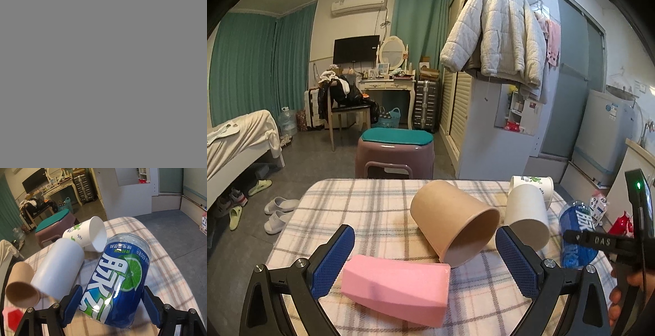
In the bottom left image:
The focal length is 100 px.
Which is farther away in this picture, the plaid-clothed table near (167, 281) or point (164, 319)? Farther: the plaid-clothed table near (167, 281)
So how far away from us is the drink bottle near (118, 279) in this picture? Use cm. The drink bottle near (118, 279) sits about 8.7cm away.
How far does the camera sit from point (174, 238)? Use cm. 79.6cm, roughly.
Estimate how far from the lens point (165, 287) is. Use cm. 12.2cm.
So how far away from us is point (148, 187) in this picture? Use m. The depth is 0.875m.
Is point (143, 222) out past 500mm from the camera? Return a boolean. True
